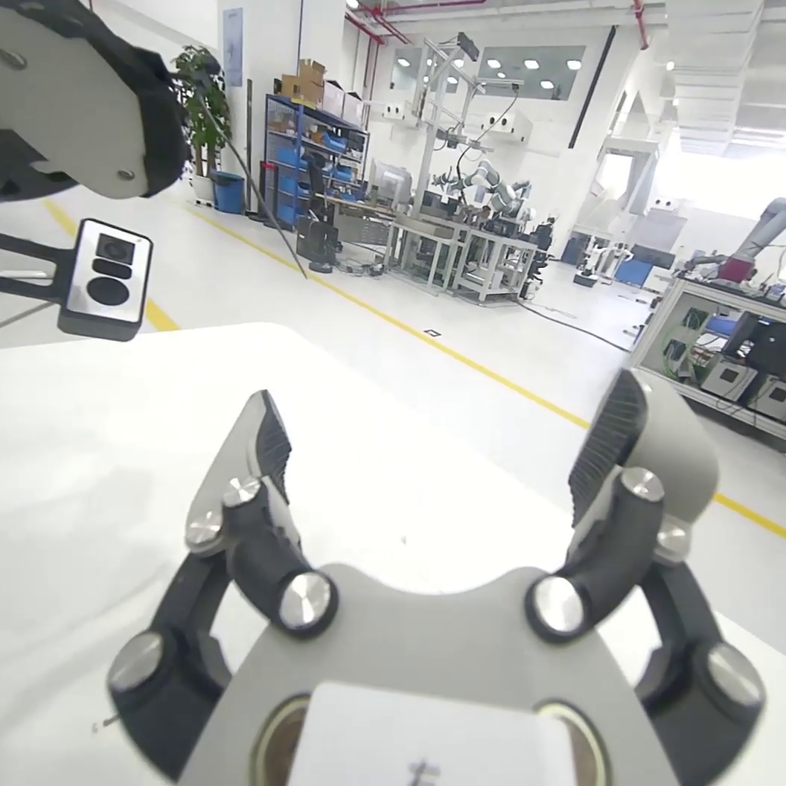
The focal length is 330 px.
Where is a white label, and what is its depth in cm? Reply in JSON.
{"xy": [361, 735], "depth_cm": 4.4}
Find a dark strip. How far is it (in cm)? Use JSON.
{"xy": [612, 33], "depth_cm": 517.7}
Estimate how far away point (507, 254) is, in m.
4.078
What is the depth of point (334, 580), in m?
0.062
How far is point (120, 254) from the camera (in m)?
0.207
